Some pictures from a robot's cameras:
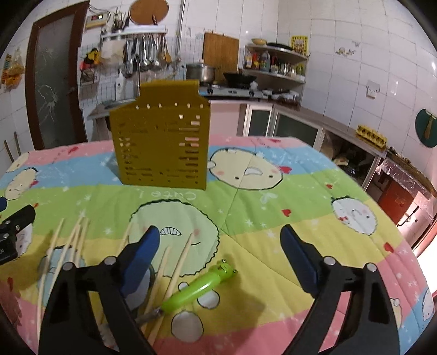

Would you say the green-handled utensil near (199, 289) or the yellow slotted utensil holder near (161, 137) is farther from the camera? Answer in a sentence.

Of the pair the green-handled utensil near (199, 289) and the yellow slotted utensil holder near (161, 137), the one farther out is the yellow slotted utensil holder.

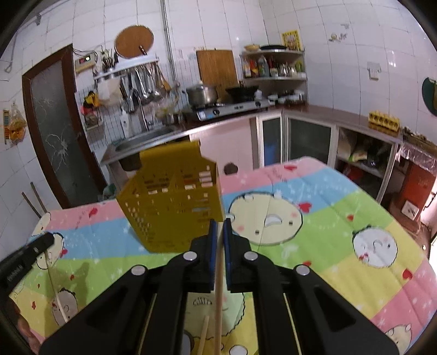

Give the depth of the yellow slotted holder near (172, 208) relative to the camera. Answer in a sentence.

The image puts the yellow slotted holder near (172, 208) at a depth of 22.0 cm.

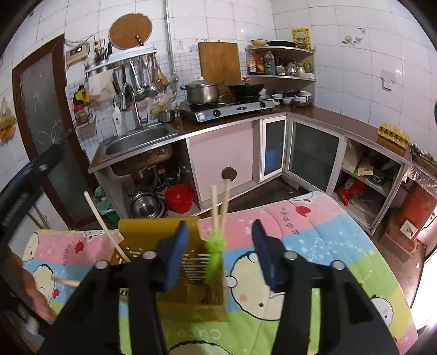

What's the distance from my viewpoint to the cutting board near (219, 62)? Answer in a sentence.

From the lens, the cutting board near (219, 62) is about 132.6 cm away.

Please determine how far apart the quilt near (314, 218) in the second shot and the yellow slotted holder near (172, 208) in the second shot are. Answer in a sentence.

distance from the quilt near (314, 218) in the second shot to the yellow slotted holder near (172, 208) in the second shot is roughly 24.9 cm

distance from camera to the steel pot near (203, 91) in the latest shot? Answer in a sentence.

From the lens, the steel pot near (203, 91) in the latest shot is about 105.3 cm away.

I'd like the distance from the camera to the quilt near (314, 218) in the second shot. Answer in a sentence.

The quilt near (314, 218) in the second shot has a depth from the camera of 27.2 cm.

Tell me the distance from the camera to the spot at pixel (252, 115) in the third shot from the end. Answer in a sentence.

The spot at pixel (252, 115) in the third shot from the end is at a depth of 139.1 cm.

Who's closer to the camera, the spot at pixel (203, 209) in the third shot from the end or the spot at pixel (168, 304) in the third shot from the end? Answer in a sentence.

Between the spot at pixel (203, 209) in the third shot from the end and the spot at pixel (168, 304) in the third shot from the end, the one closer to the camera is the spot at pixel (168, 304) in the third shot from the end.

